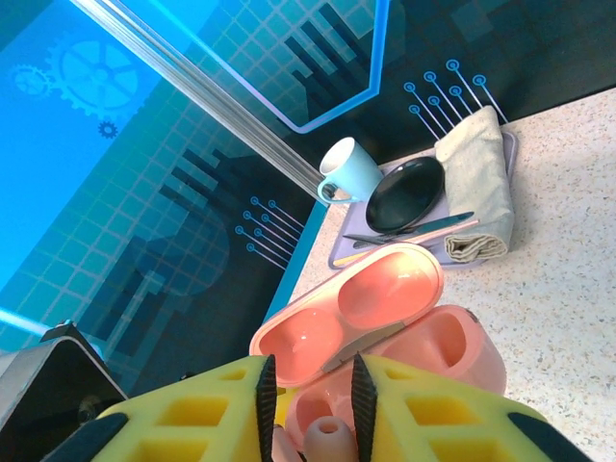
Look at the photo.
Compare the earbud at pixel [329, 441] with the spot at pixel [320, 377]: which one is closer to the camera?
The earbud at pixel [329, 441]

